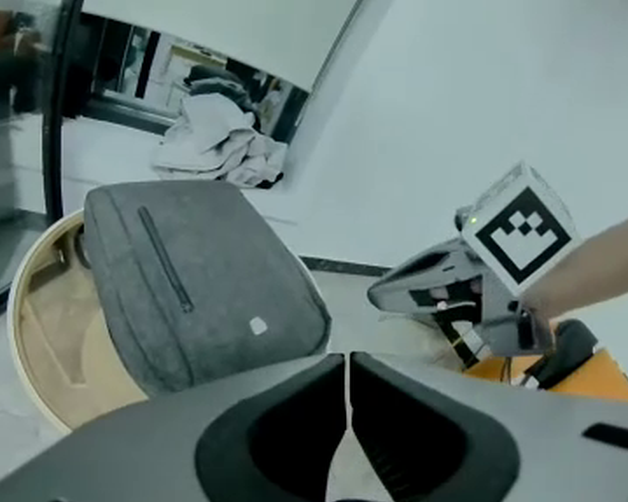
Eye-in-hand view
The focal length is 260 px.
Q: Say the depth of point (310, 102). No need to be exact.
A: The camera is 99 centimeters from point (310, 102).
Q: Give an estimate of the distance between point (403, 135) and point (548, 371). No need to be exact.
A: It's about 118 centimeters.
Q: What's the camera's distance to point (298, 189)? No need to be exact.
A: Roughly 102 centimeters from the viewpoint.
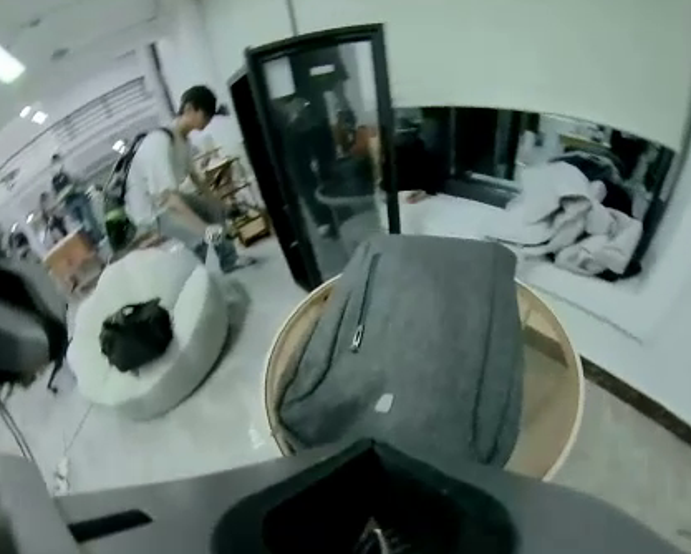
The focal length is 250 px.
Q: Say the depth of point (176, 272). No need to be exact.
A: The camera is 124 centimeters from point (176, 272).
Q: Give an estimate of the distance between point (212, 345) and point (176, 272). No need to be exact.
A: It's about 46 centimeters.
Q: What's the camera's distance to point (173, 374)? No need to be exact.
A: Roughly 91 centimeters from the viewpoint.
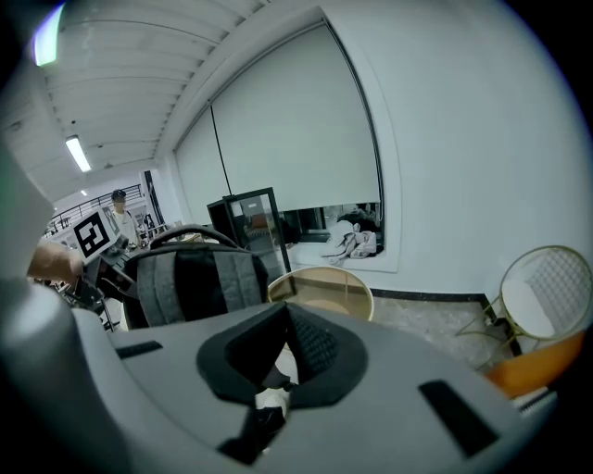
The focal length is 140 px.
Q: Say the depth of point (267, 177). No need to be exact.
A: The camera is 135 centimeters from point (267, 177).
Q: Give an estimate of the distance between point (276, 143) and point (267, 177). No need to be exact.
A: It's about 35 centimeters.
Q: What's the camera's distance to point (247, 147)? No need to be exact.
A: Roughly 132 centimeters from the viewpoint.
